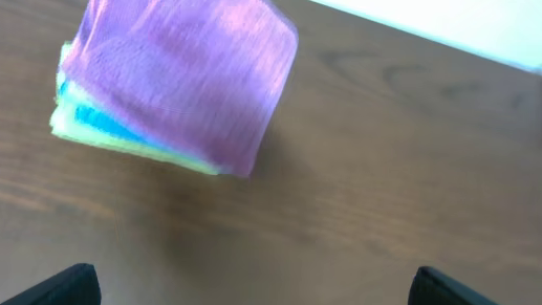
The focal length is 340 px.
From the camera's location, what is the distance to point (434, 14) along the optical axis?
21.68 inches

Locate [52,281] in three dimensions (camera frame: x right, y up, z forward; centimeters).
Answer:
(-5.1, -3.0, 7.6)

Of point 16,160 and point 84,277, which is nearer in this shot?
point 84,277

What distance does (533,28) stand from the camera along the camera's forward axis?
22.94 inches

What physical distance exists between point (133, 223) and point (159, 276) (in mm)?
51

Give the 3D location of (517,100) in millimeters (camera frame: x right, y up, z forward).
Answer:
(402, 85, 579)

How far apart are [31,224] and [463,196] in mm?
478

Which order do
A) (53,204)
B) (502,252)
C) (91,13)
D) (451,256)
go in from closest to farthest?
(91,13), (53,204), (451,256), (502,252)

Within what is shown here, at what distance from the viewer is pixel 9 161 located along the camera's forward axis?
0.277 meters

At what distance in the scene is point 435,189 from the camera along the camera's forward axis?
17.08 inches

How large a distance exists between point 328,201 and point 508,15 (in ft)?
1.484

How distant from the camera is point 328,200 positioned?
37.2cm

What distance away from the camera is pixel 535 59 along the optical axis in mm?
638

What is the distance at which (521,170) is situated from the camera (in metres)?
0.508

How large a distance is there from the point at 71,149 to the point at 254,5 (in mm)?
205

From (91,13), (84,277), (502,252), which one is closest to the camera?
(84,277)

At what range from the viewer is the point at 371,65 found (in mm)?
488

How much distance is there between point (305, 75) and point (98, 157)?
0.262 metres

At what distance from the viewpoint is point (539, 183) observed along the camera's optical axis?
0.509 meters

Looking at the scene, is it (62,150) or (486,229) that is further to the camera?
(486,229)

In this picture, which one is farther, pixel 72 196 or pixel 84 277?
pixel 72 196

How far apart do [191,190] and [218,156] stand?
7.9 cm

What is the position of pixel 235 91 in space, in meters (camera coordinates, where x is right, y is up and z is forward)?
(-0.028, 0.046, 0.261)
